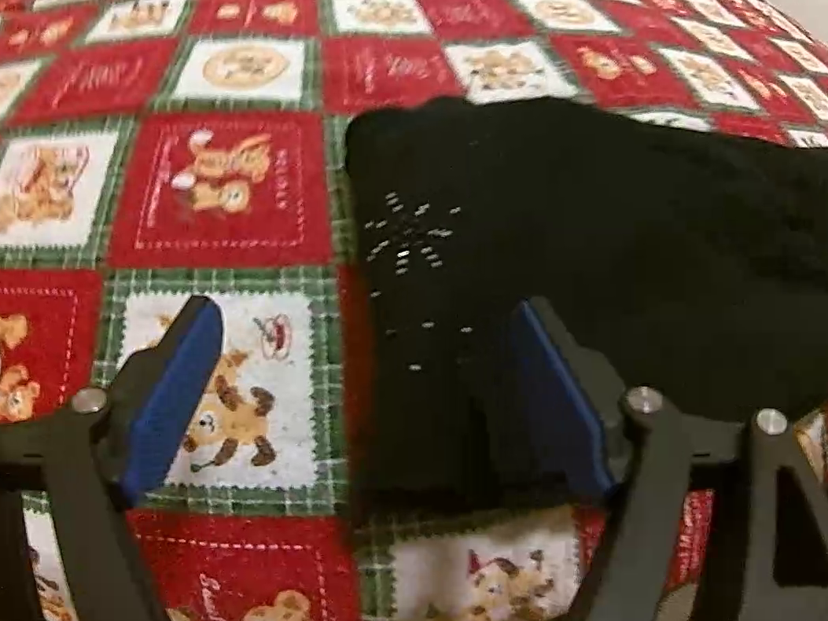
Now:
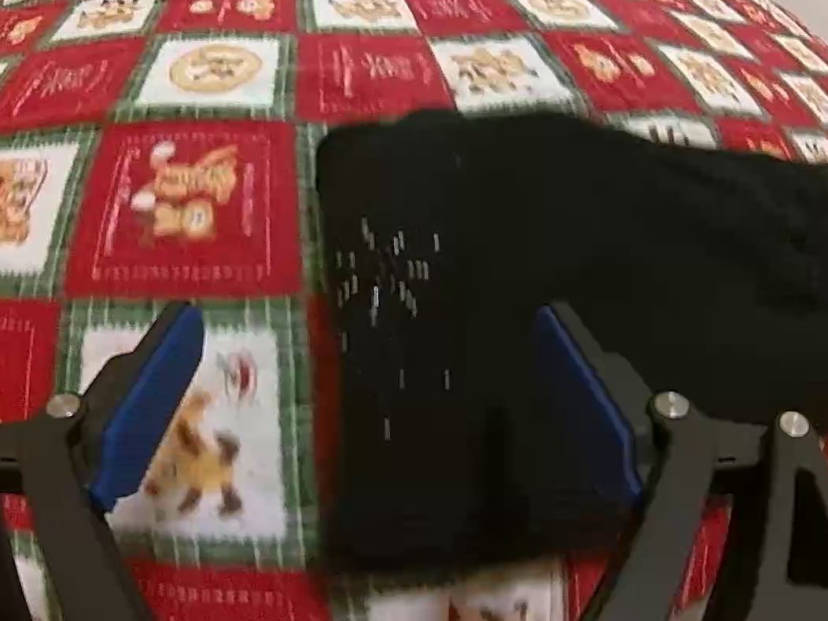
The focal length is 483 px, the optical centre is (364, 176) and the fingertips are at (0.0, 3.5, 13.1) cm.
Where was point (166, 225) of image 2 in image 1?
[205, 202]
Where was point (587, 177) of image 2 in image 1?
[591, 156]
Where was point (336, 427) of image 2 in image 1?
[365, 382]
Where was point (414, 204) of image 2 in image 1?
[436, 181]
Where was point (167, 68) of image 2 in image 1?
[200, 66]
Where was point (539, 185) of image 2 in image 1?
[548, 162]
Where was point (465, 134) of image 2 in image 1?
[482, 118]
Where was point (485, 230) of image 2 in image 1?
[500, 199]
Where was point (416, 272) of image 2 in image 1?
[440, 240]
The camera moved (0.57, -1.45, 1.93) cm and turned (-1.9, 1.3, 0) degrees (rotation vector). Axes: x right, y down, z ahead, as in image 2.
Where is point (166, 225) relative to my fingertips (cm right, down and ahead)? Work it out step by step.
Match in image 1: (205, 202)
Lens distortion: small
Without the rotation = (205, 202) rotated by (1.9, -1.3, 0) degrees = (193, 186)
Shift in y = 186 - 225 = -39 px
Pixels from centre = 186 - 176 = 10 px
Depth = (focal length · move down - pixels from centre · move ahead) / shift = (483 · (-1.45) - 10 · 1.93) / (-39) = (-700.35 - 19.3) / (-39) = -719.65 / (-39) = 18.5 cm
Right of the camera ≈ -8.1 cm
Down from the camera ≈ 2.0 cm
From the fingertips = (right, down, depth) - fingertips = (-8.1, 2.0, 18.5) - (0.0, 3.5, 13.1) = (-8.1, -1.5, 5.4) cm
Between the fingers? no
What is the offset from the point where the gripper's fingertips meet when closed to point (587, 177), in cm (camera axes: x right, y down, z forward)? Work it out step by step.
Match in image 1: (591, 156)
Lens distortion: large, but it has little effect on this depth
Without the rotation = (591, 156) rotated by (1.9, -1.3, 0) degrees = (578, 140)
Shift in y = 140 - 177 = -37 px
Pixels from centre = 140 - 176 = -36 px
Depth = (focal length · move down - pixels from centre · move ahead) / shift = (483 · (-1.45) - (-36) · 1.93) / (-37) = (-700.35 - (-69.48)) / (-37) = -630.87 / (-37) = 17.1 cm
Right of the camera ≈ 8.6 cm
Down from the camera ≈ 0.0 cm
From the fingertips = (right, down, depth) - fingertips = (8.6, 0.0, 17.1) - (0.0, 3.5, 13.1) = (8.6, -3.5, 4.0) cm
Between the fingers? no
